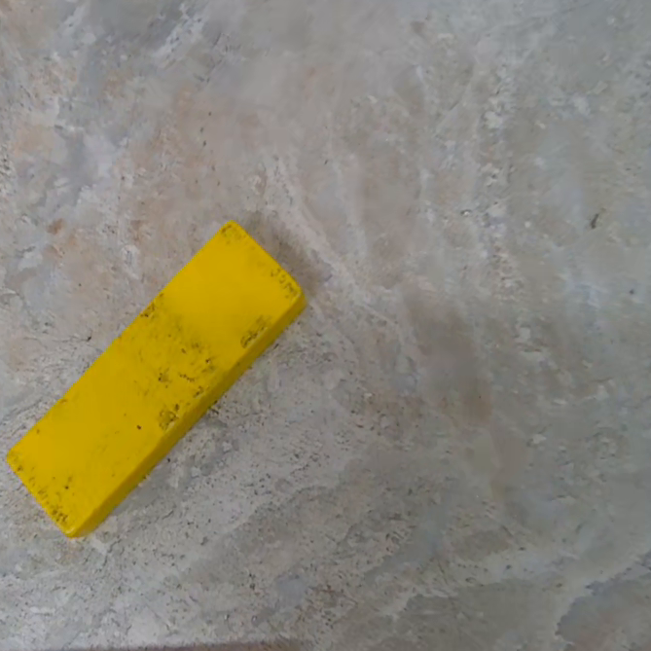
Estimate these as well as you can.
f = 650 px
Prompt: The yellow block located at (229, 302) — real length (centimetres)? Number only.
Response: 9.1

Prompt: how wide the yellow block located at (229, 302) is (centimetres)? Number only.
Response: 3.1

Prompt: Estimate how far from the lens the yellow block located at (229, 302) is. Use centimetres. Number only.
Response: 18.1

